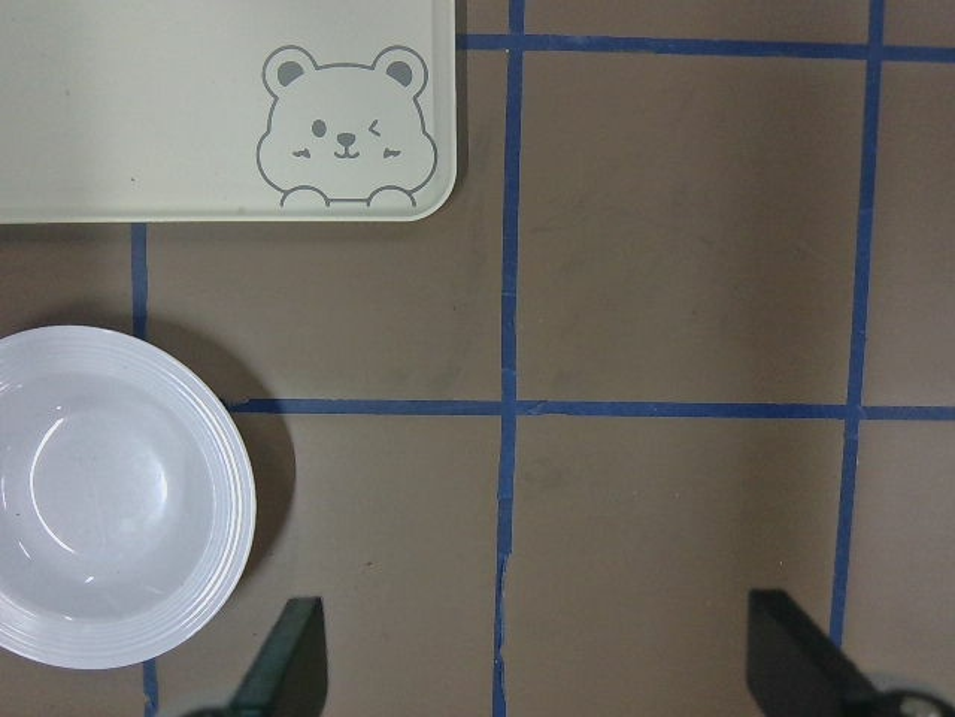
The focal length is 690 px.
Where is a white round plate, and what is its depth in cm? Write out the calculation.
Location: (127, 489)
Opposite edges: (127, 336), (127, 663)
Span in pixels = 663 - 336 = 327 px
Real span ≈ 21.7 cm
Depth = focal length × real span / span in pixels = 690 × 21.7 / 327 = 45.8 cm
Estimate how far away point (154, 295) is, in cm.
45.8
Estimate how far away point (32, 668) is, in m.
0.485
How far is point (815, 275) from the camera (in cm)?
46.5
